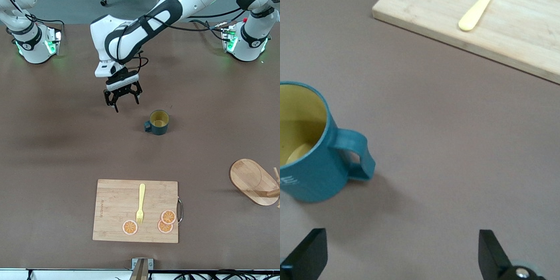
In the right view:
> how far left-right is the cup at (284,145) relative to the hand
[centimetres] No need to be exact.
13 left
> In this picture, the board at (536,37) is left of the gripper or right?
right
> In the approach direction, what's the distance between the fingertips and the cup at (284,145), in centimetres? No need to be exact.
11
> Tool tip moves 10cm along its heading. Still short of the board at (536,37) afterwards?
Yes.
